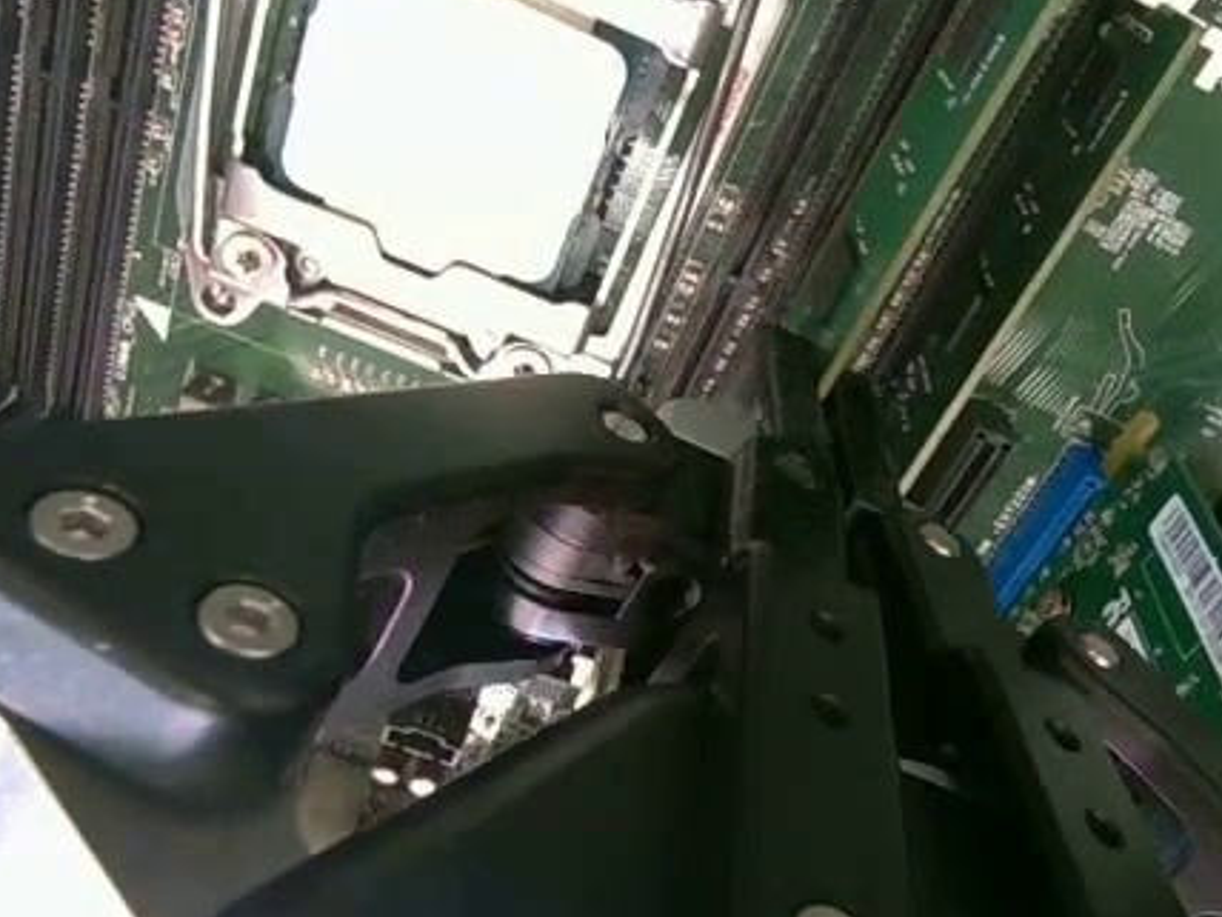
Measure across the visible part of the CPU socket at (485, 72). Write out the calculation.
True size ≈ 7.0 cm
Endpoints: (246, 20), (734, 126)
Size in pixels = √((734 − 246)² + (126 − 20)²) = 499 px
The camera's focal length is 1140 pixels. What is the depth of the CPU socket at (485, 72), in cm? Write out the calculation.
Distance = focal length × true size / size in pixels = 1140 × 7.0 / 499 = 16.0 cm
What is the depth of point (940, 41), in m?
0.156
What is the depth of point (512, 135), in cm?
16.2
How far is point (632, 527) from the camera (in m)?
0.117
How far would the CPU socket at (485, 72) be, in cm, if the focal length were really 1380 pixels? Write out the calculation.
Distance = focal length × true size / size in pixels = 1380 × 7.0 / 499 = 19.4 cm
